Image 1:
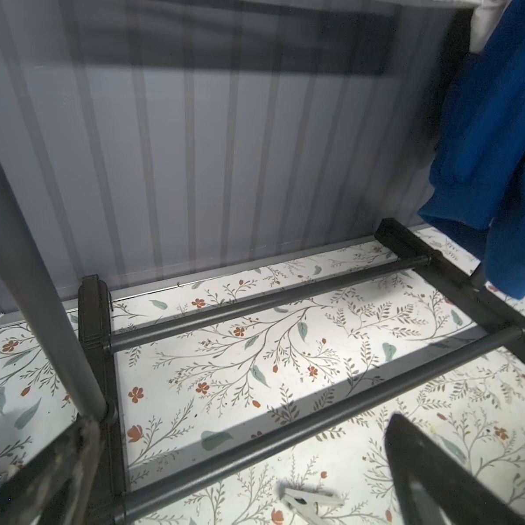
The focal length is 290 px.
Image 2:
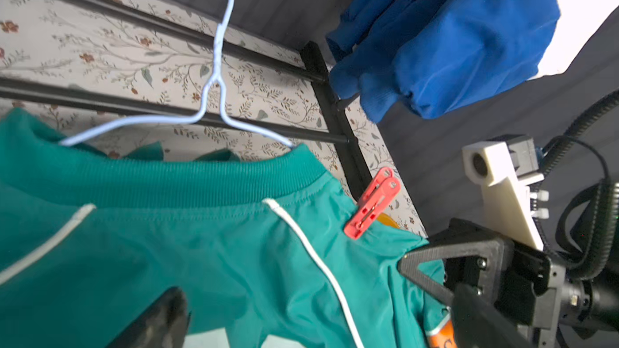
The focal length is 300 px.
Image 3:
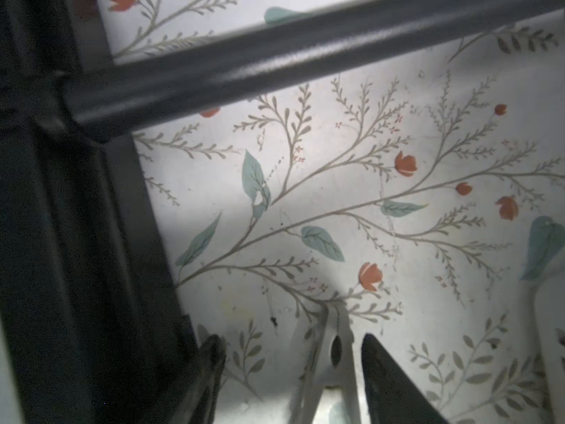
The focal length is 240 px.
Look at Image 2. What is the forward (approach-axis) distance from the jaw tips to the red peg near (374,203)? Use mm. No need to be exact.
Roughly 118 millimetres
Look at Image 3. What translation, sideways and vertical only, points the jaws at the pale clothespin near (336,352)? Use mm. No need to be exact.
19 millimetres to the right / 3 millimetres down
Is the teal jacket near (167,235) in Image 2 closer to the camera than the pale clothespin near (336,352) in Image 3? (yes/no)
No
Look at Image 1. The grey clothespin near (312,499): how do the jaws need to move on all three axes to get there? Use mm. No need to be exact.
69 millimetres to the right / 221 millimetres down / 89 millimetres forward
